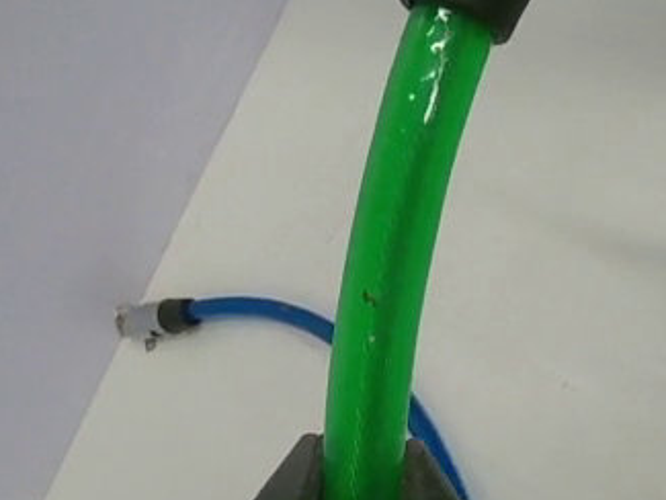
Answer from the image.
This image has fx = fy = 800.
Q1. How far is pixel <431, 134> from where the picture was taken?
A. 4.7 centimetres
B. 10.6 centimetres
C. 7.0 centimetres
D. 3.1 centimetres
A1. B.

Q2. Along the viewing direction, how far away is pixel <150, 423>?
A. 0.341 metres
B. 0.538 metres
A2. B.

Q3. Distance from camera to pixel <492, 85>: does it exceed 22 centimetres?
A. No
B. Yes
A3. B.

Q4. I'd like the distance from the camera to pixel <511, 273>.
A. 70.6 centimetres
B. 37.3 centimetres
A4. B.

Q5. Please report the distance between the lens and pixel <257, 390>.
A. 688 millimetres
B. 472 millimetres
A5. B.

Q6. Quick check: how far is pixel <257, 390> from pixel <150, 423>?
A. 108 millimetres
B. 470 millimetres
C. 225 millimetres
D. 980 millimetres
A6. A.

